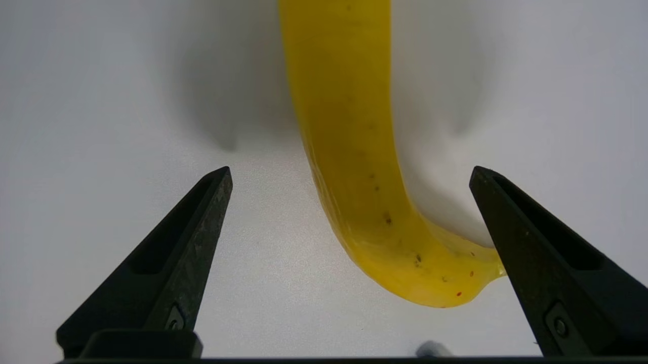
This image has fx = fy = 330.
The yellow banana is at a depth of 9.7 centimetres.
